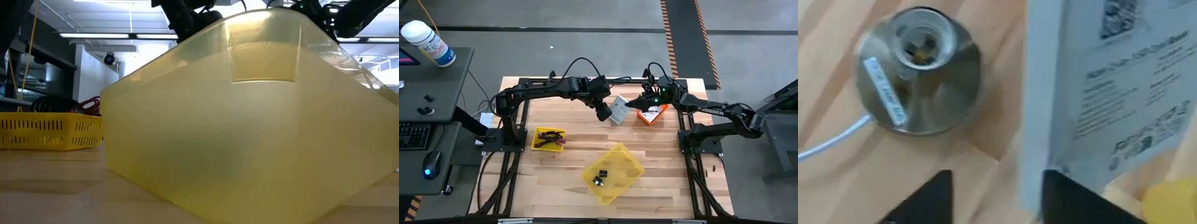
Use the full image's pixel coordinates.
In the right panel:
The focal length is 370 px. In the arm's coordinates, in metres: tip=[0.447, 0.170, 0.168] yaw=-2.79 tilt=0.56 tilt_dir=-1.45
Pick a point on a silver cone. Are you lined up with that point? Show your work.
Silver cone: pixel (918, 70)
Spot straight below the gripper: (952, 196)
Error right in the image ~ -0.027 m
Error up in the image ~ 0.072 m
Image right, in the arm's axes = (cos(yaw), sin(yaw)) = (cos(-2.79), sin(-2.79)) = (-0.939, -0.344)
Image up, in the arm's axes = (-sin(yaw), cos(yaw)) = (0.344, -0.939)
Move = error right * image right + error up * image up = -0.027 * (-0.939, -0.344) + 0.072 * (0.344, -0.939) = (0.050, -0.058) m
Target = tip + move = (0.447, 0.170) + (0.050, -0.058) = (0.497, 0.112) m
Length of the move = sqrt(0.050**2 + (-0.058)**2) = 0.077 m
Lined up (within 0.02 m)? 0.077 >= 0.02, so no
